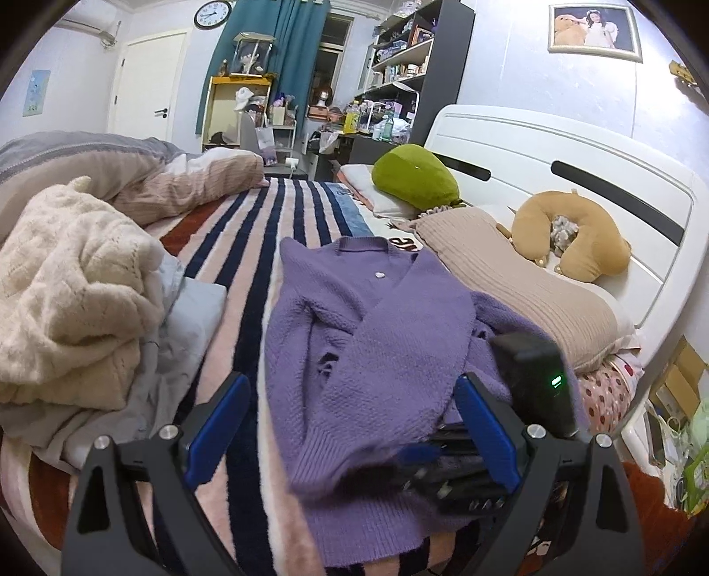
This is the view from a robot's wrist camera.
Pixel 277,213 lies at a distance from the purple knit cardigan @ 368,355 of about 25.1 inches.
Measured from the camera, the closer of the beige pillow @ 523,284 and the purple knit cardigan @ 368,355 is the purple knit cardigan.
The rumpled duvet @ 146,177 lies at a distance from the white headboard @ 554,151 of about 50.9 inches.
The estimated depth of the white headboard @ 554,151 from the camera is 26.2 inches.
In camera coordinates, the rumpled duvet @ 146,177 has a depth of 19.8 inches.
